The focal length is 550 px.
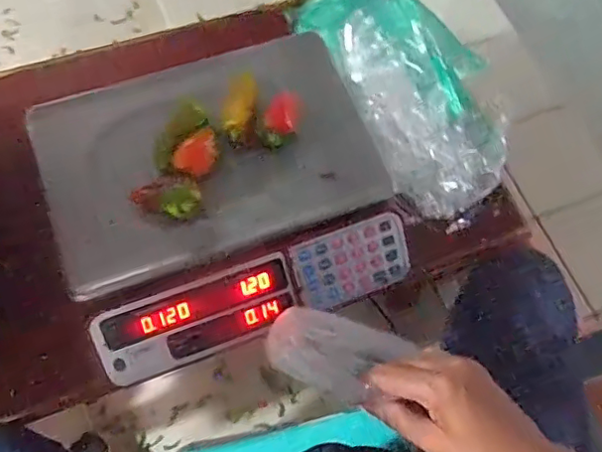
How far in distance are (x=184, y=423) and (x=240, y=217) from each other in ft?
1.834

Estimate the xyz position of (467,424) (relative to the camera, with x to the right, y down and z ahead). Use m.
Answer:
(0.108, 0.129, 0.361)

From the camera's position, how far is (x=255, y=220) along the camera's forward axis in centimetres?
57.4

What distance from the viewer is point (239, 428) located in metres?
0.986

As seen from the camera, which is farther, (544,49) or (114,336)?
(544,49)

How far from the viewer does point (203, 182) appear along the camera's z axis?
566 mm

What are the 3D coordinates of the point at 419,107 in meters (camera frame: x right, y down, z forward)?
(0.134, -0.134, 0.635)

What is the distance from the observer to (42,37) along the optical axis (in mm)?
1275

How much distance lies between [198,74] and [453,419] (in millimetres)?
405

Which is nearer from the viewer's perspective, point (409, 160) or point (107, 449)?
point (409, 160)

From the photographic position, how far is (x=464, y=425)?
36.1 centimetres

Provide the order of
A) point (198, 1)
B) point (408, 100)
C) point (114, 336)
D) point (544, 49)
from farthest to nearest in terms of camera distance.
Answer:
point (198, 1) → point (544, 49) → point (408, 100) → point (114, 336)

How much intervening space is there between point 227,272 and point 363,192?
0.166 metres

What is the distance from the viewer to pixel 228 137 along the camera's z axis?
0.576m

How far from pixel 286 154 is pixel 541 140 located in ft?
3.758

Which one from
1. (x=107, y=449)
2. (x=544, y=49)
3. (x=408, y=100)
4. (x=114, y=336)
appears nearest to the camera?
(x=114, y=336)

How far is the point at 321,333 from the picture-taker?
434 millimetres

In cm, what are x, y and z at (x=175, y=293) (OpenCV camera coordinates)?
(-12.9, 6.9, 56.3)

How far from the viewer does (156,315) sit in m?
0.557

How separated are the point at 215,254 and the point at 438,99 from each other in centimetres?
32.4

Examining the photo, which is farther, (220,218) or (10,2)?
(10,2)

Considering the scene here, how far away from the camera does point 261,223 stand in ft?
1.885
